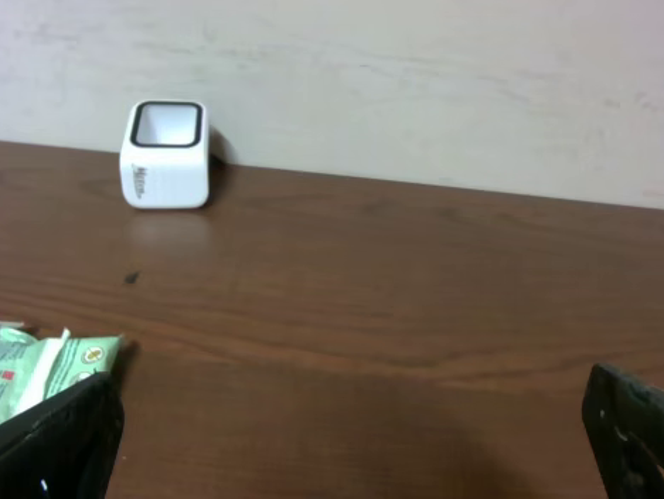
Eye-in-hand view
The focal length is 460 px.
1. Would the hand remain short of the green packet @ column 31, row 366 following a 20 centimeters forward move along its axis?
no
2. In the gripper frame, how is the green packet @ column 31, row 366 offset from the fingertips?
left: 7.3 inches, then down: 4.2 inches, then forward: 5.5 inches
